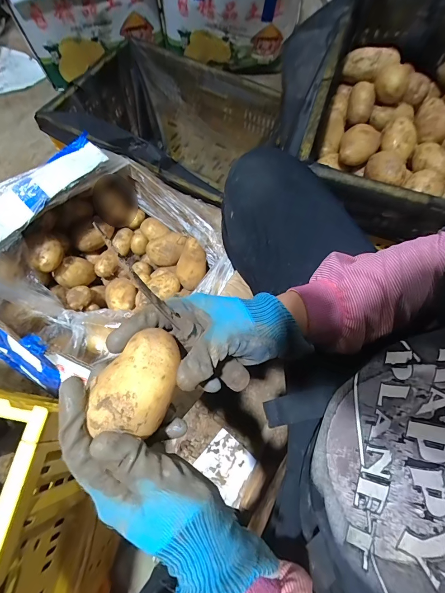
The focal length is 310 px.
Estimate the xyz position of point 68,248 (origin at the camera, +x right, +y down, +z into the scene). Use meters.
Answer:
(-0.333, -0.104, 0.659)

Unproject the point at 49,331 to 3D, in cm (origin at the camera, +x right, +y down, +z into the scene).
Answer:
(-30.4, 6.1, 53.8)

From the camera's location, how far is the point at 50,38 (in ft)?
3.403

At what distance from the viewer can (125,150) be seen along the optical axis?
2.436 feet

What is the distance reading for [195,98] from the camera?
3.119 ft

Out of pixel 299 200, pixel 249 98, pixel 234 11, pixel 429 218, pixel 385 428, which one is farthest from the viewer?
pixel 234 11

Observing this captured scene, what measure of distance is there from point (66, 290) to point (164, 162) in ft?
1.208

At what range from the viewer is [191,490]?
214mm

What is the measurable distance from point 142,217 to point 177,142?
450 mm

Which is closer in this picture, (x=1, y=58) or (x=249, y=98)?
(x=249, y=98)

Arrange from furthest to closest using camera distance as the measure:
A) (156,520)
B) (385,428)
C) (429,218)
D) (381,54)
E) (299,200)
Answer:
(381,54) → (429,218) → (299,200) → (385,428) → (156,520)

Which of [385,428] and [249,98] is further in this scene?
[249,98]

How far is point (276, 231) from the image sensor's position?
0.371 meters

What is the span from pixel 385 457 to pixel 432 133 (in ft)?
2.191

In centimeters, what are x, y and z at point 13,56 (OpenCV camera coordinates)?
(-87.7, -100.8, 128.3)

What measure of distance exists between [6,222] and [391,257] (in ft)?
1.923

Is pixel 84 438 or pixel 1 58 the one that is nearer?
pixel 84 438

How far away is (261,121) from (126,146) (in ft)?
1.392

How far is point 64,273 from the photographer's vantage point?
2.052 feet

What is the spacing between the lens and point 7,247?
0.510m

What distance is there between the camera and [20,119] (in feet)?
3.645

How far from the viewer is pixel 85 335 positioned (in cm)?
51.8

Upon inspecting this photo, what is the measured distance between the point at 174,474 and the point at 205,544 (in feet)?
0.164
